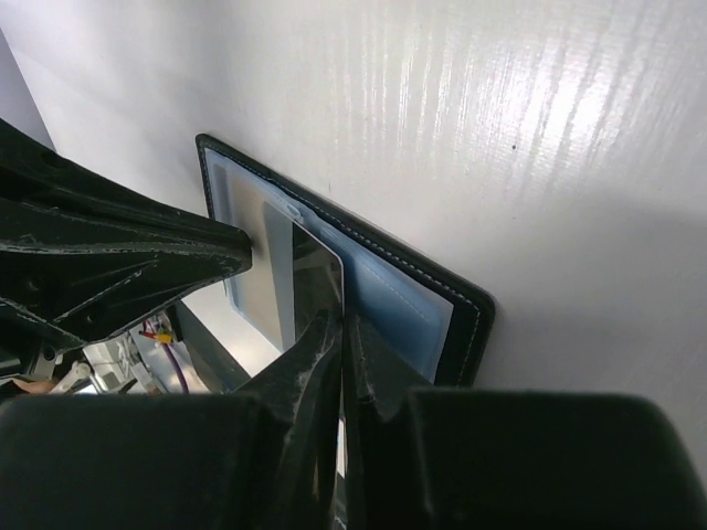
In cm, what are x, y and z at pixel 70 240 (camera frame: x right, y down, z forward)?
(-9.9, -0.8, 15.2)

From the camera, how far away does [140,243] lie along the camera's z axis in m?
0.165

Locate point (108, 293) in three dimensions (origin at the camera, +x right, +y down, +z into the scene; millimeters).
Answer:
(-103, 13, 184)

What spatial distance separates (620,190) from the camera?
0.078 metres

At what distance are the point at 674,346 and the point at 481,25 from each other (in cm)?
7.3

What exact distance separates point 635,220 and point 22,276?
196 millimetres

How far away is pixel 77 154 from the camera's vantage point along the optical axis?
0.464 meters

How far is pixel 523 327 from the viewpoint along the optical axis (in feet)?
0.360

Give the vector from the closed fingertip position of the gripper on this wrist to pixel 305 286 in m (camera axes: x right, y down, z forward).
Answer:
(-0.016, -0.009, 0.025)

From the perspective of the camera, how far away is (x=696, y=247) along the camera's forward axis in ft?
0.241

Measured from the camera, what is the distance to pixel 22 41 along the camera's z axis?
0.418m

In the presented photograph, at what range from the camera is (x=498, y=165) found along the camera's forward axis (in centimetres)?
9.5

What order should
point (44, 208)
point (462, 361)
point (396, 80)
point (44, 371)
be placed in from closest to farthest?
point (396, 80)
point (462, 361)
point (44, 208)
point (44, 371)

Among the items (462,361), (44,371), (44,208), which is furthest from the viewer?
(44,371)

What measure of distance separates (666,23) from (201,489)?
84 millimetres

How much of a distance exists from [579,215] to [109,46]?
268mm

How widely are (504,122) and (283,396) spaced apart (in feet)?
0.227

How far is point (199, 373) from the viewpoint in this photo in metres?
0.489

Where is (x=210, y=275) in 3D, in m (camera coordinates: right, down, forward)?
(-0.062, 0.006, 0.192)

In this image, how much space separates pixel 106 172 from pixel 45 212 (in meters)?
0.281

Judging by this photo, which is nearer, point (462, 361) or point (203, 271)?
point (462, 361)

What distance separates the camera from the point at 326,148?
137 mm

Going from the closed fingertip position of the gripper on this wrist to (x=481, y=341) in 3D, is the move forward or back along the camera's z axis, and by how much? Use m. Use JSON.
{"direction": "back", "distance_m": 0.029}

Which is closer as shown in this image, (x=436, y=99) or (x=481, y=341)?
(x=436, y=99)

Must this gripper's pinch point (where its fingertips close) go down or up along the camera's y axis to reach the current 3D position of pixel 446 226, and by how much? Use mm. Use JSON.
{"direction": "up", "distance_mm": 28}

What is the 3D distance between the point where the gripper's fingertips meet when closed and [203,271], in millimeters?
75

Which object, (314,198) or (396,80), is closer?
(396,80)
